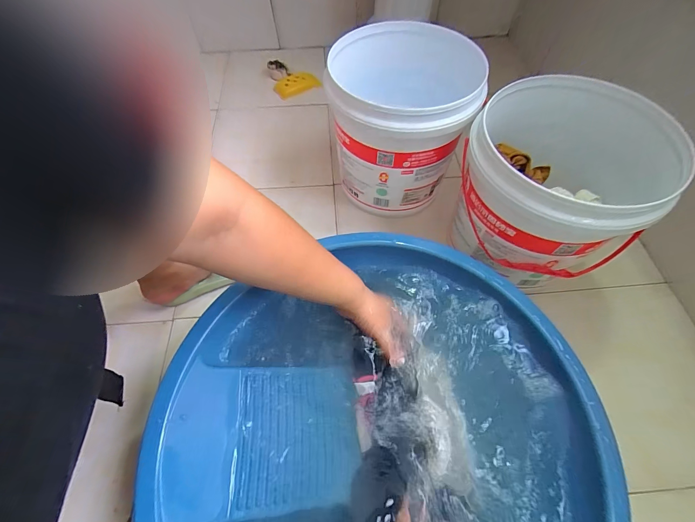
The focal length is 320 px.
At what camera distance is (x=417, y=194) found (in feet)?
2.043

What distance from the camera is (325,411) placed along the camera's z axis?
1.285 feet

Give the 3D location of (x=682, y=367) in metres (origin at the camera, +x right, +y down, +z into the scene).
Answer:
(0.548, 0.173, 0.524)

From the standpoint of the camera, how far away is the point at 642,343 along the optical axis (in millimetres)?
549

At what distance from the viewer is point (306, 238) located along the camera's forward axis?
0.340m

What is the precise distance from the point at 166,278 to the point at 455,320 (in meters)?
0.456

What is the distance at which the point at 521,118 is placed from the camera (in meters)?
0.521

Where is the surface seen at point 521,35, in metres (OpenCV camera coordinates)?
(0.588, -0.761, 1.082)

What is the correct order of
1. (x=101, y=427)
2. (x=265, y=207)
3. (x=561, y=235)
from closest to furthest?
(x=265, y=207) → (x=561, y=235) → (x=101, y=427)

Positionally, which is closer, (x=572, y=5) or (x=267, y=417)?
(x=267, y=417)

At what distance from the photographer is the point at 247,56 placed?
3.461 feet

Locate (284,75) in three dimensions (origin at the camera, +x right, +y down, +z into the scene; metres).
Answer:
(-0.189, -0.554, 0.956)

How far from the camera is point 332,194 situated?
29.50 inches

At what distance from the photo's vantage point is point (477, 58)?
604mm

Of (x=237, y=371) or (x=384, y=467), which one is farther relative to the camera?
(x=237, y=371)

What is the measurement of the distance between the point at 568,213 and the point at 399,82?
1.443 feet

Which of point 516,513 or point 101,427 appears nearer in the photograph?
point 516,513

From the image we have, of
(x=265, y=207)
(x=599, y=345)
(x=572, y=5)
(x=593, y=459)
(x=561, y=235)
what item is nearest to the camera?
(x=265, y=207)

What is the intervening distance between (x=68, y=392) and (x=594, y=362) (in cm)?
68.5

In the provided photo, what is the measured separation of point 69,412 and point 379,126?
46.7cm

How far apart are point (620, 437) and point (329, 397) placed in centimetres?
44.9

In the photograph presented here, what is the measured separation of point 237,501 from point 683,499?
0.590 m

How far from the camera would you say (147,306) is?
0.584 metres
